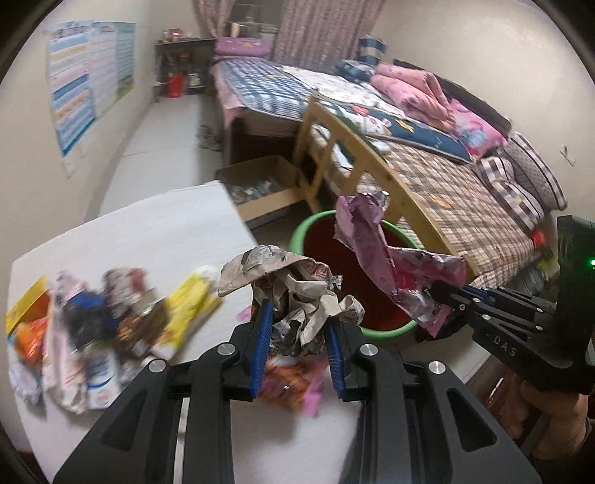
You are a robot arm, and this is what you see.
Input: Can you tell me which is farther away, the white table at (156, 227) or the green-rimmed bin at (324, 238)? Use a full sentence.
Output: Between the white table at (156, 227) and the green-rimmed bin at (324, 238), the greater distance from the camera belongs to the green-rimmed bin.
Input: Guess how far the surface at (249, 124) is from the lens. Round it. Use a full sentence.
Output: The surface at (249, 124) sits 77 centimetres from the camera.
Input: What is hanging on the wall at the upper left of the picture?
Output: Colourful printed posters or charts are hanging there.
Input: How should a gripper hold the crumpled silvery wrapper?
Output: Pinch it lightly by a fold.
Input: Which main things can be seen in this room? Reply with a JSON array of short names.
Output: ["white table", "crumpled wrappers", "printed packets", "green-rimmed bin", "cardboard box", "beds", "pillows", "wall posters", "curtains", "black grippers"]
